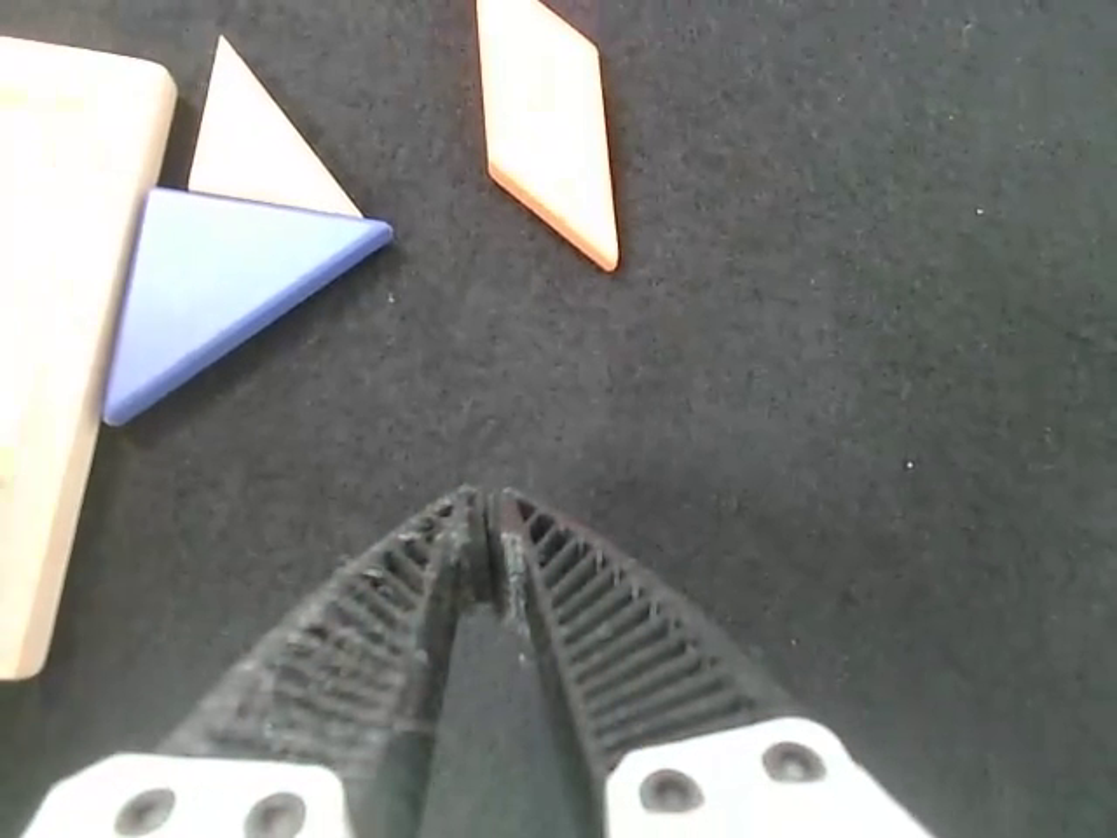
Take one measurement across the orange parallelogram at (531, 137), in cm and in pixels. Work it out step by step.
Actual size: about 2.6 cm
Edge pixels: (486, 142), (606, 129)
Apparent size = sqrt((606 - 486)^2 + (142 - 129)^2) = 121 px
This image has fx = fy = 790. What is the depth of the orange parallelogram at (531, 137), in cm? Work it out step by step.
Distance from the camera = focal length * actual size / apparent size = 790 * 2.6 / 121 = 17.0 cm
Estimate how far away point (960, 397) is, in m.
0.176
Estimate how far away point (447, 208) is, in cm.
17.2
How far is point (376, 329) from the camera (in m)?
0.166
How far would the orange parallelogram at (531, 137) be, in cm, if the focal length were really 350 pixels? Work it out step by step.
Distance from the camera = focal length * actual size / apparent size = 350 * 2.6 / 121 = 7.5 cm
